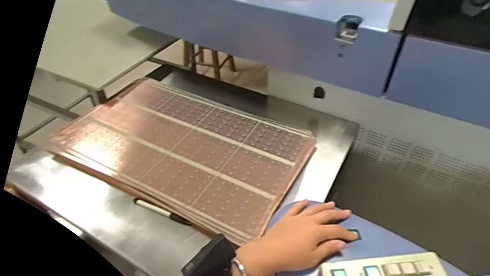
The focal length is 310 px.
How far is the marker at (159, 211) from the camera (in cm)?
65.9
